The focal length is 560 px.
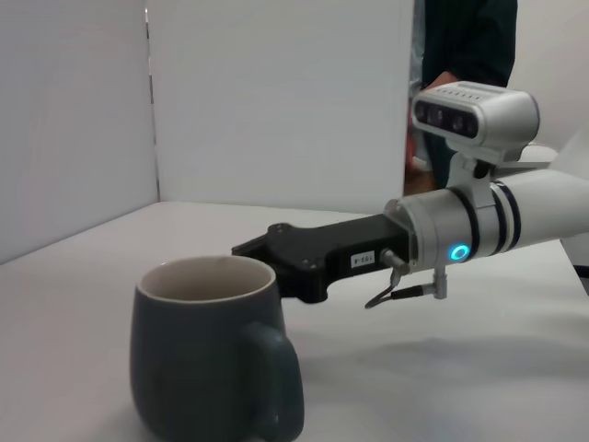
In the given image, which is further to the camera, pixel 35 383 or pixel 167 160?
pixel 167 160

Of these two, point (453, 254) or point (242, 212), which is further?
point (242, 212)

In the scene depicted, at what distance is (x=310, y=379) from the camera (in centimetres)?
37.6

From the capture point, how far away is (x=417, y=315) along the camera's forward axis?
477mm

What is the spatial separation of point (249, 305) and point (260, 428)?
2.39 inches

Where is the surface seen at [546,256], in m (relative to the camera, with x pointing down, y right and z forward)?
(0.037, 0.287, 0.631)

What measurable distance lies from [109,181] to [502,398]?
60.5 centimetres

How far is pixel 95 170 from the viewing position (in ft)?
2.49

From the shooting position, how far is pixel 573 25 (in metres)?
1.50

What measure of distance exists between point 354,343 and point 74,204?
1.499 feet

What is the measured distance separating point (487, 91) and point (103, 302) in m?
0.37

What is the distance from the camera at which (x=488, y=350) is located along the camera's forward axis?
0.42 metres

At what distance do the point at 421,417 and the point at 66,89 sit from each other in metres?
0.57

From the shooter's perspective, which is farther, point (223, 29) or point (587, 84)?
point (587, 84)

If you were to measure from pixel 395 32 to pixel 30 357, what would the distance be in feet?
1.94

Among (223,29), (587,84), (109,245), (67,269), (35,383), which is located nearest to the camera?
(35,383)

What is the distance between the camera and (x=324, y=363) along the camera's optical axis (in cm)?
39.8

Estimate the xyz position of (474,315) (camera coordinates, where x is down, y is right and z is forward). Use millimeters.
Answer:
(78, 157, 476)

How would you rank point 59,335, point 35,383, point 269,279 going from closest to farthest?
point 269,279, point 35,383, point 59,335

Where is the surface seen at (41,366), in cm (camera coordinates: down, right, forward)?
(10.1, -17.4, 39.9)

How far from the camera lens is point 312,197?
85.0 cm

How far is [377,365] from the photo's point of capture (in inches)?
15.55

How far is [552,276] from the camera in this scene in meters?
0.57
